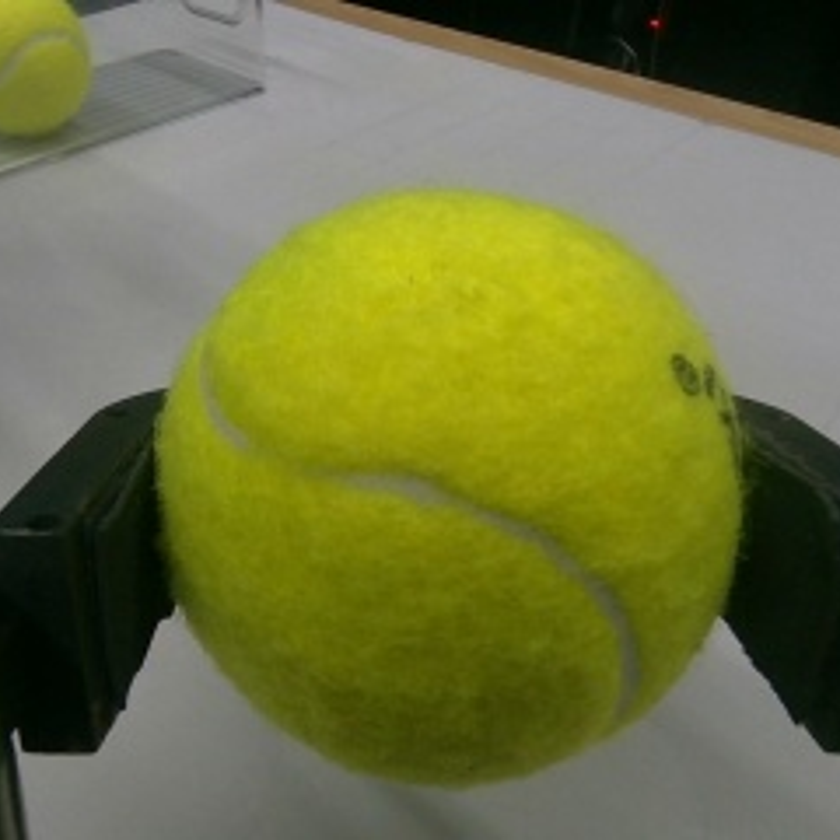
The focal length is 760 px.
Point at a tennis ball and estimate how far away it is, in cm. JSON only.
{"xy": [449, 439], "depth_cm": 5.0}
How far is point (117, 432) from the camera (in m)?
0.08
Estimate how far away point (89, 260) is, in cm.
27.3
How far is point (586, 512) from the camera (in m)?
0.05
